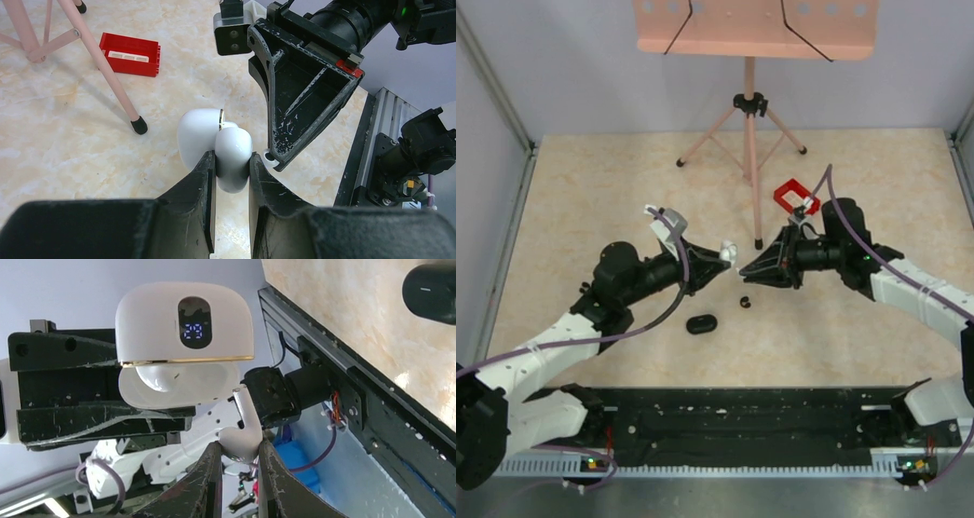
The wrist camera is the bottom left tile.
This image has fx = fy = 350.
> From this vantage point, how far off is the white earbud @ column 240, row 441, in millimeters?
137 mm
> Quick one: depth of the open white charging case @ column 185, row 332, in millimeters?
129 mm
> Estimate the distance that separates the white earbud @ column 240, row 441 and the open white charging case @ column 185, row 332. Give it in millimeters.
47 mm
